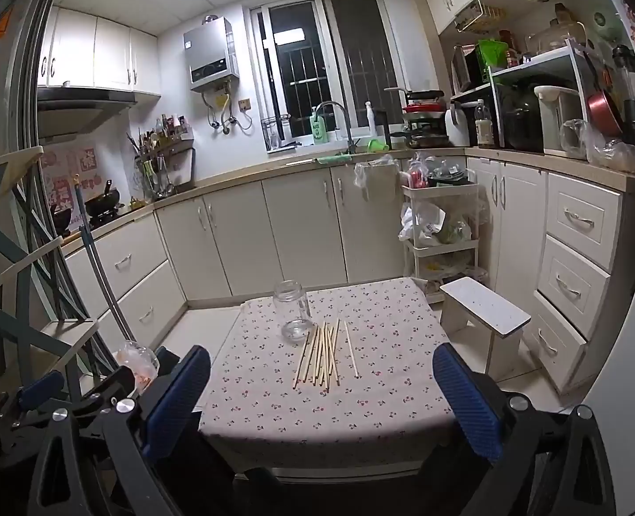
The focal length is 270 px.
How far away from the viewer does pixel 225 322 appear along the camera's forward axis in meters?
1.560

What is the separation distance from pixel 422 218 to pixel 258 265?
975 millimetres

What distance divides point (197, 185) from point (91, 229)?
93.4cm

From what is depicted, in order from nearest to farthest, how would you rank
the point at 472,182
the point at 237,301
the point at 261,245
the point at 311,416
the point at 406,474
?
the point at 311,416, the point at 406,474, the point at 472,182, the point at 261,245, the point at 237,301

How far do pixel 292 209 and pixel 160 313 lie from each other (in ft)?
3.373

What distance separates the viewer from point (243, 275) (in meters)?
1.651

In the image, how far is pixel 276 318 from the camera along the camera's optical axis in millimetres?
736

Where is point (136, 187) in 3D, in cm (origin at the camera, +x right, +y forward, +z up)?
(-149.9, 184.4, 60.1)

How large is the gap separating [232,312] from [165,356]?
67.0cm

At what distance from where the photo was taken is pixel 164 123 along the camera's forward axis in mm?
1708

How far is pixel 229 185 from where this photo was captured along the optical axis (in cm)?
143.2

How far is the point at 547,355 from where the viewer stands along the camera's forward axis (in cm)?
66.0

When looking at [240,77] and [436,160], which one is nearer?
[436,160]

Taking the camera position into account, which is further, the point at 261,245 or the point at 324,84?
the point at 324,84

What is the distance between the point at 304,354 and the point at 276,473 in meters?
0.444

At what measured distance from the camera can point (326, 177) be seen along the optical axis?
1.375 meters

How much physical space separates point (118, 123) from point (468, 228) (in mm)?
2628

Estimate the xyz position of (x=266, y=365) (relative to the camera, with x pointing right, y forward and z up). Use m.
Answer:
(-0.115, 0.563, -0.237)

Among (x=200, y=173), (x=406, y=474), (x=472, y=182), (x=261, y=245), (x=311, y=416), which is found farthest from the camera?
(x=200, y=173)

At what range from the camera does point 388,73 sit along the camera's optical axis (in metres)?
1.668

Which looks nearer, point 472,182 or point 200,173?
point 472,182

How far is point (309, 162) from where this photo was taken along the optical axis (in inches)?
53.12

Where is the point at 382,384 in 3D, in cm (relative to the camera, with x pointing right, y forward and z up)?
(12.0, 45.6, -23.3)
